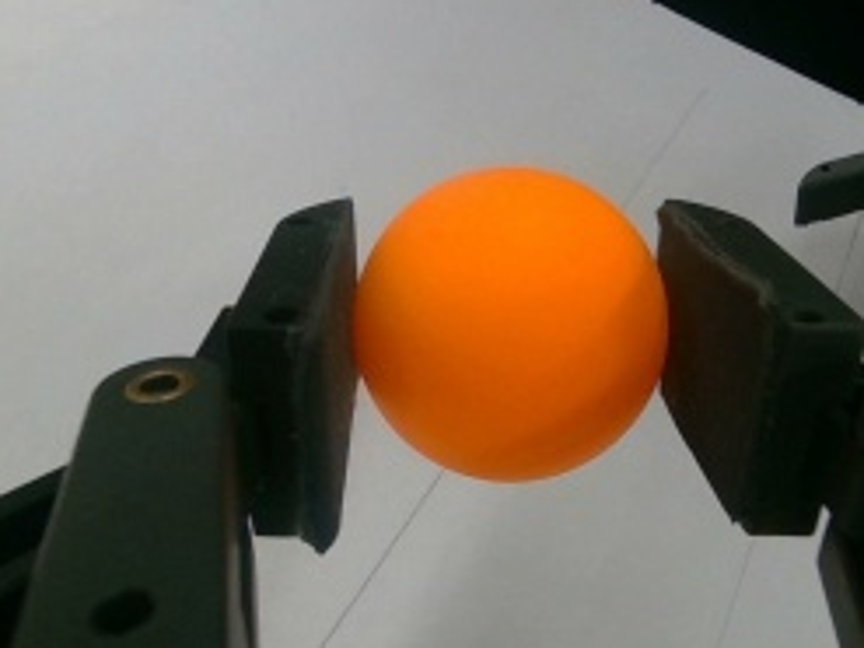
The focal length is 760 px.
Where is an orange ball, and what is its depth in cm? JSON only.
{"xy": [512, 313], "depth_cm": 9.0}
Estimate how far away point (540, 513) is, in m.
0.225
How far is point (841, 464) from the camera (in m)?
0.081
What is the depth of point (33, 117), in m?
0.273
